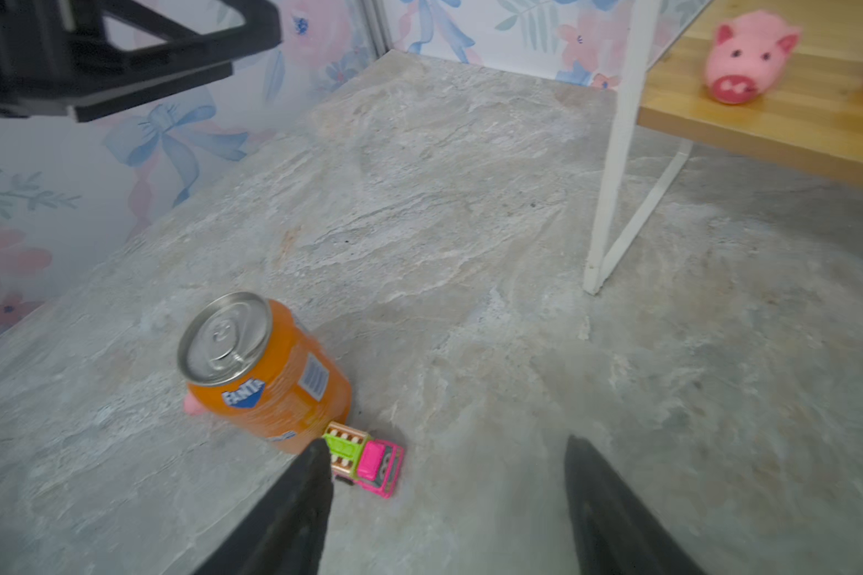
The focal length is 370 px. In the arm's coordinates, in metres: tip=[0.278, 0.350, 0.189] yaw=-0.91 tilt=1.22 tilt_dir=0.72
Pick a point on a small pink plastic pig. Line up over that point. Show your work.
Small pink plastic pig: at (754, 46)
Where the gripper would land: (492, 547)
Error right in the picture ≈ 0.146 m
Error up in the picture ≈ 0.147 m
Picture right, in the arm's axes = (cos(yaw), sin(yaw)) = (cos(-0.91), sin(-0.91)) = (0.614, -0.790)
Picture up, in the arm's axes = (-sin(yaw), cos(yaw)) = (0.790, 0.614)
Move = error right × picture right + error up × picture up = 0.146 × (0.614, -0.790) + 0.147 × (0.790, 0.614) = (0.206, -0.025) m
Target = tip + move = (0.278, 0.350) + (0.206, -0.025) = (0.484, 0.325) m
Distance to move = √(0.206² + (-0.025)²) = 0.208 m
Lined up before the move (within 0.02 m)? 0.208 ≥ 0.02, so no
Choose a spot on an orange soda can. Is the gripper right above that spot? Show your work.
Orange soda can: at (261, 374)
Where the gripper would land: (492, 547)
Error right in the picture ≈ -0.109 m
Error up in the picture ≈ 0.060 m
Picture right, in the arm's axes = (cos(yaw), sin(yaw)) = (cos(-0.91), sin(-0.91)) = (0.614, -0.790)
Picture up, in the arm's axes = (-sin(yaw), cos(yaw)) = (0.790, 0.614)
Move = error right × picture right + error up × picture up = -0.109 × (0.614, -0.790) + 0.060 × (0.790, 0.614) = (-0.020, 0.123) m
Target = tip + move = (0.278, 0.350) + (-0.020, 0.123) = (0.258, 0.473) m
Distance to move = √((-0.020)² + 0.123²) = 0.125 m
Lined up (within 0.02 m)? 0.125 ≥ 0.02, so no
